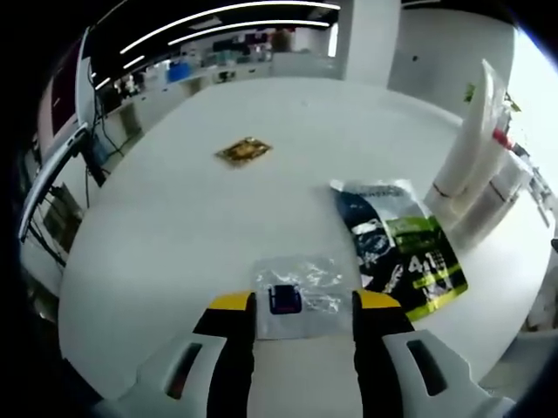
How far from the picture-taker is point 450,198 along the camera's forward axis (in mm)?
156

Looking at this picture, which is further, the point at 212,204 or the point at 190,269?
the point at 212,204

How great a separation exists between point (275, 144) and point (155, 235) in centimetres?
20.5

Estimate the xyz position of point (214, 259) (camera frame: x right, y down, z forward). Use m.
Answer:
(-0.070, 0.038, 0.141)

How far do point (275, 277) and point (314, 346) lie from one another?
0.060m

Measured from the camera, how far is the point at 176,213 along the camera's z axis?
0.562ft

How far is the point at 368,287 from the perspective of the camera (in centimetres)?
12.6

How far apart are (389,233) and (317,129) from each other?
9.02 inches

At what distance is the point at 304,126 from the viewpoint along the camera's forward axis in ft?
1.015

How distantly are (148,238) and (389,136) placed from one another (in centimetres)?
42.1

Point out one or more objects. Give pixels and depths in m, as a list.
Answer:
- sachet [405, 248]: 0.147 m
- blue label [295, 296]: 0.125 m
- small gold packet [244, 151]: 0.246 m

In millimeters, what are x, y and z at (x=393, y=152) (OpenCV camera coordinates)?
(162, -103, 268)

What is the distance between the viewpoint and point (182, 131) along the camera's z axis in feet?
1.044

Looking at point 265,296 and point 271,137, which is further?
point 271,137

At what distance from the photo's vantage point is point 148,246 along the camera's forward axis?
0.142 metres

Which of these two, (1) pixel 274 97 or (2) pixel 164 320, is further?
(1) pixel 274 97

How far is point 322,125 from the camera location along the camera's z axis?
1.035 ft

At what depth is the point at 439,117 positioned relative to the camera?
1.894 feet
